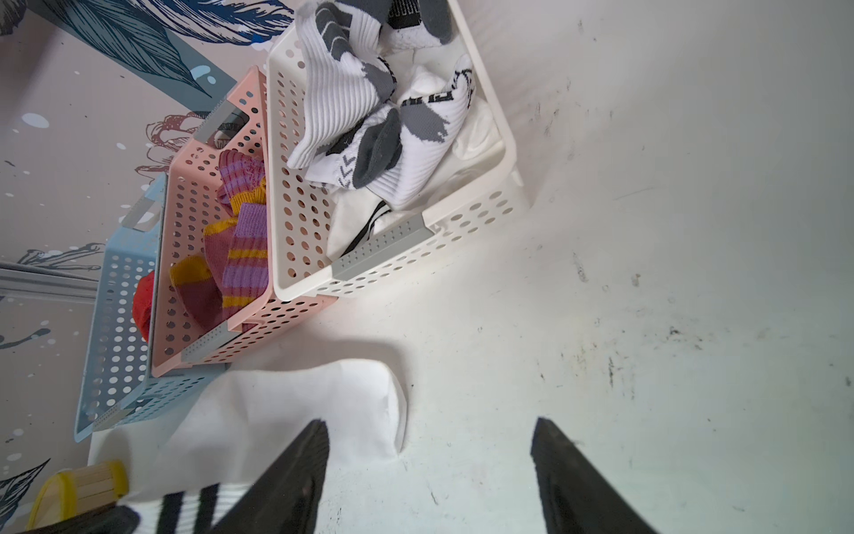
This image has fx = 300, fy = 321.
To center the white grey-marked sock at (x=431, y=115) on the gripper's axis, what sideways and vertical motion is required? I need it in cm.
right by 0.0cm / up by 8.0cm
What distance along the pointing axis separates the jaws from the white grey-marked sock at (x=431, y=115)? I need it in cm.
18.1cm
